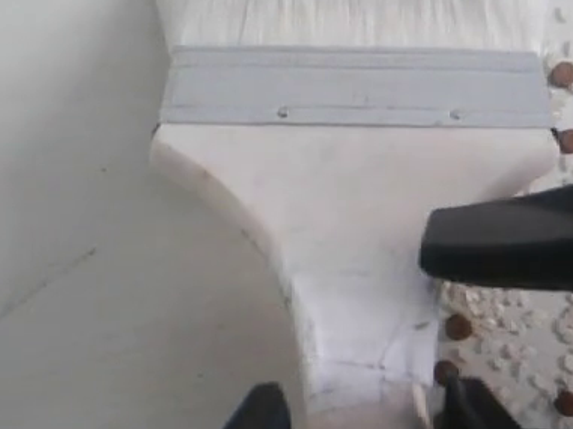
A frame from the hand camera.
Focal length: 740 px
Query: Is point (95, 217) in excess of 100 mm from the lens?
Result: yes
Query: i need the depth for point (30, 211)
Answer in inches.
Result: Approximately 8.4 in.
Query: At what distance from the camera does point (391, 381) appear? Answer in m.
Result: Point (391, 381) sits about 0.112 m away.
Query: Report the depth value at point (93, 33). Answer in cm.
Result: Around 21.5 cm.
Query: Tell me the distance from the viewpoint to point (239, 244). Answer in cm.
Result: Roughly 21.3 cm.
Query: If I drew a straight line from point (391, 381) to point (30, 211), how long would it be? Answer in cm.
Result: Around 13.6 cm.
